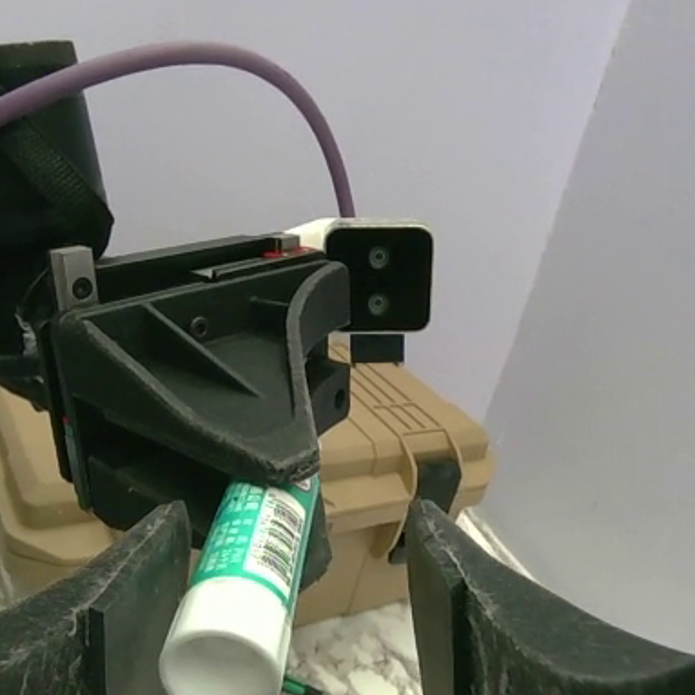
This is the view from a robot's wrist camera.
[request] Could you estimate how far the glue stick is from the camera?
[reply] Around 10.6 centimetres.
[request] what's the side-to-side gap from the fingers to the glue stick
[reply] 0.9 centimetres to the left.
